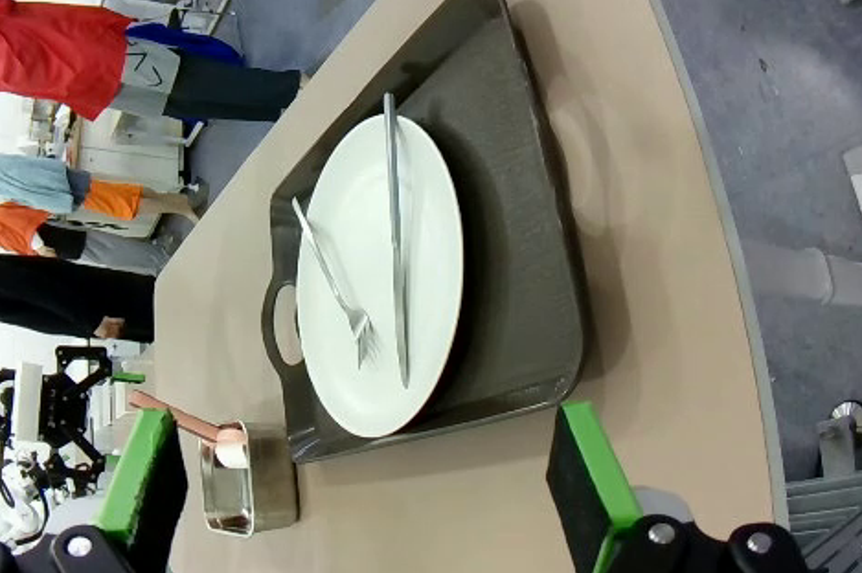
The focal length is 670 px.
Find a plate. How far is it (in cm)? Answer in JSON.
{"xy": [379, 276], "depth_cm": 52.9}
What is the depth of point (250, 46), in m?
3.446
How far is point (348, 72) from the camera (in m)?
0.646
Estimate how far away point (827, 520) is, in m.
0.585
